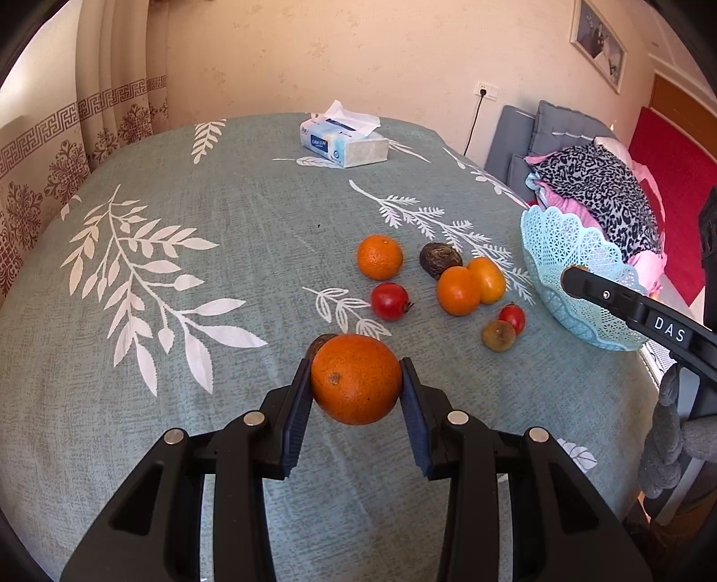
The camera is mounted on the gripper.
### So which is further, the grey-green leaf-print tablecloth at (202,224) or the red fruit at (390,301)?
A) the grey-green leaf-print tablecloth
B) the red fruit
A)

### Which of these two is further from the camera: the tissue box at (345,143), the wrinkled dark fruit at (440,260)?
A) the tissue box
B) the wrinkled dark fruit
A)

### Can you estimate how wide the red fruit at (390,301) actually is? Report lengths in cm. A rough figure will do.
3 cm

